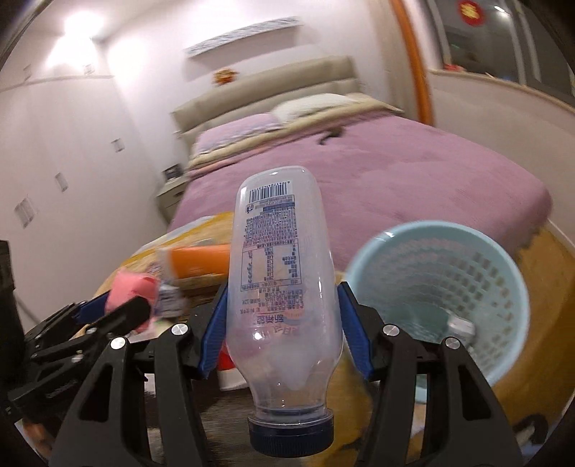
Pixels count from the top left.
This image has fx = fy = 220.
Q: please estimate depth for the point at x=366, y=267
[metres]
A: 0.288
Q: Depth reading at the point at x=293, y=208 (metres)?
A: 0.112
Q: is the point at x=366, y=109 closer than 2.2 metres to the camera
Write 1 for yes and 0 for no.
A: 1
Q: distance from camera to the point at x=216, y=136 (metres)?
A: 1.581
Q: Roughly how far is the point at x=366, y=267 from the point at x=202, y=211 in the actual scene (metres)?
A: 0.907
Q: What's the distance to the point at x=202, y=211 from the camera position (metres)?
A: 1.017
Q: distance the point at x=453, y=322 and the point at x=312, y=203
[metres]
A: 0.355
